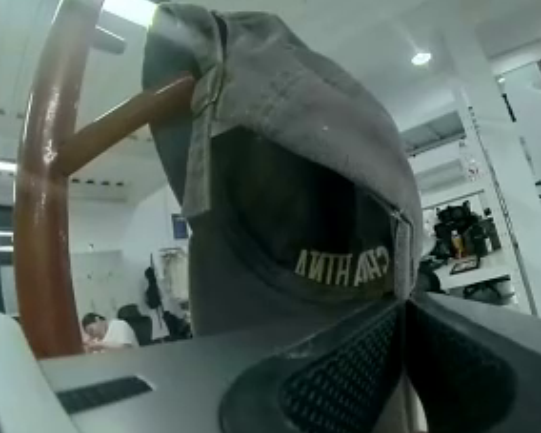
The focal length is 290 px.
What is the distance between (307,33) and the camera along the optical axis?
195.3 centimetres

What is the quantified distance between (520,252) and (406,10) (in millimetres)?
1933

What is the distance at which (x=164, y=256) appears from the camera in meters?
5.256

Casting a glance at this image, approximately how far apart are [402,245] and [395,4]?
226.3 cm

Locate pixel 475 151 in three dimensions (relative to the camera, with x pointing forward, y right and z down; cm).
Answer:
(110.2, 95.5, -28.7)

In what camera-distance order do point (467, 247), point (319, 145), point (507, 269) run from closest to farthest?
point (319, 145) → point (507, 269) → point (467, 247)

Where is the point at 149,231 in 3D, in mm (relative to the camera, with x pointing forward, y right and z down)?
(5341, -2078, 295)

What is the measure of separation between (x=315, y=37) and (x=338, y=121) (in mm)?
2337

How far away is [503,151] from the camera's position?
123.2cm

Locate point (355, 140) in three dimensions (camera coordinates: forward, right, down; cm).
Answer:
(10.0, 3.0, -2.7)

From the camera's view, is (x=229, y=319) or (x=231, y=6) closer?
(x=229, y=319)

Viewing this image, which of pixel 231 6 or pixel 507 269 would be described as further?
pixel 231 6

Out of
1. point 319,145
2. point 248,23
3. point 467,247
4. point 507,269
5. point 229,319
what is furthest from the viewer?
point 467,247

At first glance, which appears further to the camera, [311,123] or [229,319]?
[229,319]

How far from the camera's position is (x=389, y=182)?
97 millimetres

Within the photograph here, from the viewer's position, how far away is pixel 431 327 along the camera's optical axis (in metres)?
0.087

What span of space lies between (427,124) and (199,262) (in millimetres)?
1529

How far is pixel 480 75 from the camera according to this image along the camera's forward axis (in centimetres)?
128.9

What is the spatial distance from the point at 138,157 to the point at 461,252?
11.983 ft

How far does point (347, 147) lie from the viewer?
0.100m

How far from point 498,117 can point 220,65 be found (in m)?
1.785

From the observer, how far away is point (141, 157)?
3.715 metres

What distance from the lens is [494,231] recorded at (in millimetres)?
1325
